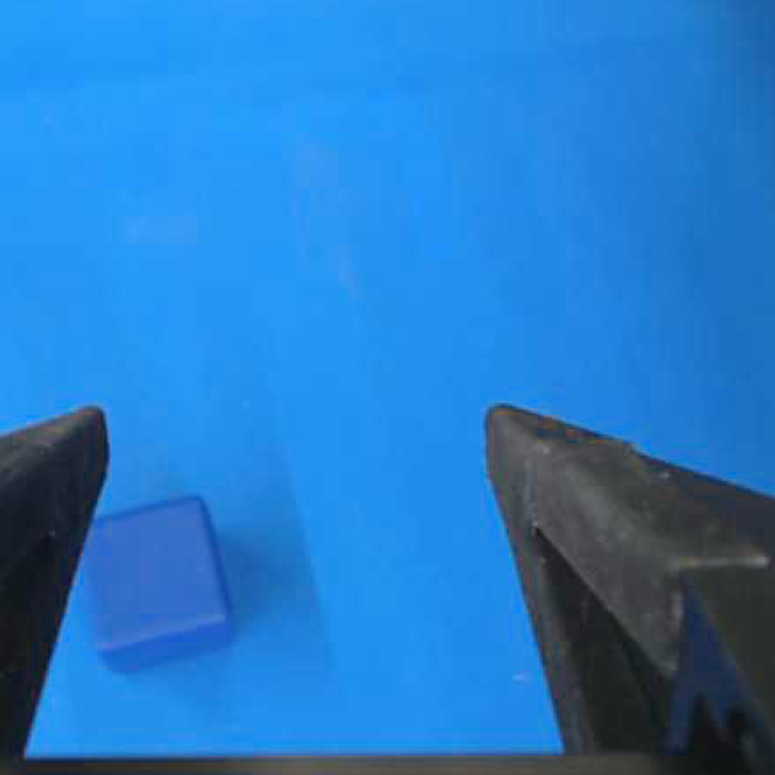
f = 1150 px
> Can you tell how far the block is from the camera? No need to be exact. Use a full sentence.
The picture puts the block at a depth of 33 cm.
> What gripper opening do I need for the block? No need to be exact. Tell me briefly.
For the block, the width is 4 cm.
